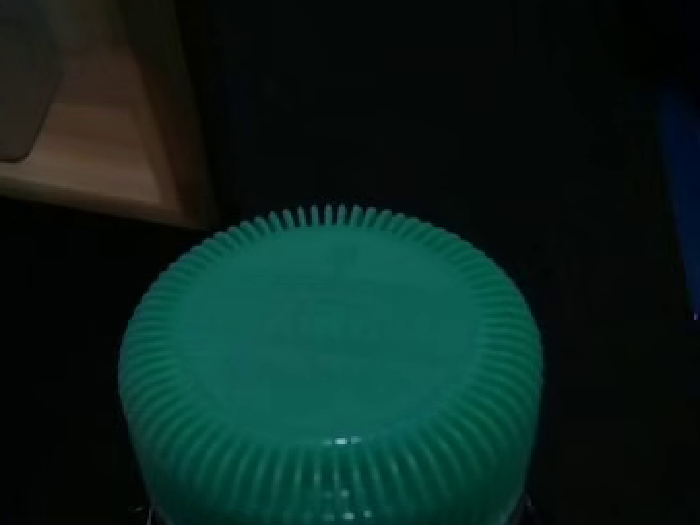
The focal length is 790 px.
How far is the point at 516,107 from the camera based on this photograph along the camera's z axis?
698 millimetres

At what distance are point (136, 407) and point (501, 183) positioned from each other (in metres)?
0.633

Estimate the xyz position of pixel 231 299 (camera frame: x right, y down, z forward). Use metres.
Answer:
(-0.010, 0.003, 0.067)

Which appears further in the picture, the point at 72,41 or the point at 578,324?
the point at 578,324

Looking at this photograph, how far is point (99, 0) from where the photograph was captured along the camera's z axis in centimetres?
32.3

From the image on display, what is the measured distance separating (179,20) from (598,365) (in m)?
0.436

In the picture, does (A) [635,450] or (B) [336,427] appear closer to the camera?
(B) [336,427]

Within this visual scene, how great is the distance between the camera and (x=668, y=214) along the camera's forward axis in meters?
0.681

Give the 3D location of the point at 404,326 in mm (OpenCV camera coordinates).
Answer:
(4, 5, 65)

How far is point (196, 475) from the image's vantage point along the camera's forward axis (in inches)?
2.38

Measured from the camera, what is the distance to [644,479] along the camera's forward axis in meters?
0.618

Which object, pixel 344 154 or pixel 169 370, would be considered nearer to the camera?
pixel 169 370

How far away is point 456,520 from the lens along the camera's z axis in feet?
0.202

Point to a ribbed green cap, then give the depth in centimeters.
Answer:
[328, 403], 6.1 centimeters

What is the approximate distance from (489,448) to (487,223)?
1.999 ft

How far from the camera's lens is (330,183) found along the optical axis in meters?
0.649

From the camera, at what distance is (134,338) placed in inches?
2.61
